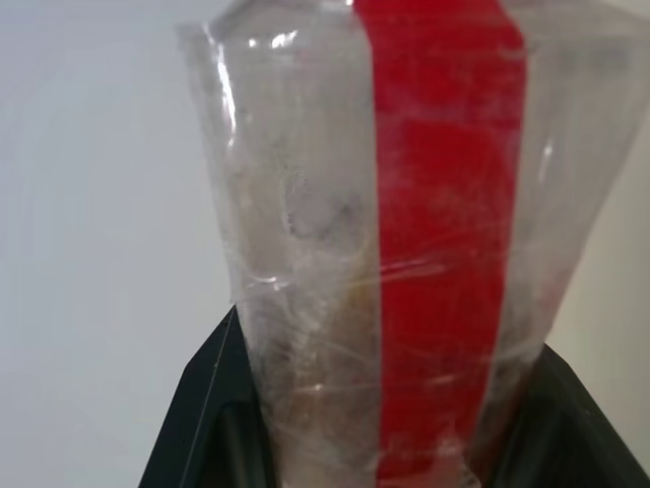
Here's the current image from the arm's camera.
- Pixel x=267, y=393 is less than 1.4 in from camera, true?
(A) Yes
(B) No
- (B)
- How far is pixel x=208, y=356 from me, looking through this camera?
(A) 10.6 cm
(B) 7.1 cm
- (B)
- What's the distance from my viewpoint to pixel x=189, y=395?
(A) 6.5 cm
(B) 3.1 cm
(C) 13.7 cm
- (A)
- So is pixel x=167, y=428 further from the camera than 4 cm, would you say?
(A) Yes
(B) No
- (A)
